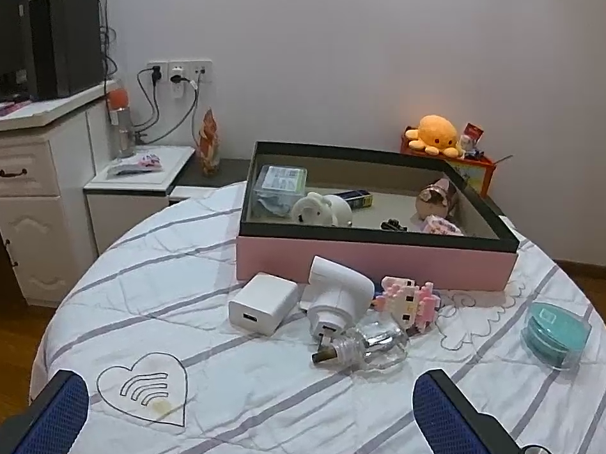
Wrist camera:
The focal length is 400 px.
**Which way would a fan aimed from the white charger cube seen at (x=261, y=304) at the pink block toy push the air, left or right as seen by the camera?**
Right

**If you cropped inward from the left edge of this photo, which would be cut off first, the white charger cube seen at (x=261, y=304) or the pink block toy?**
The white charger cube

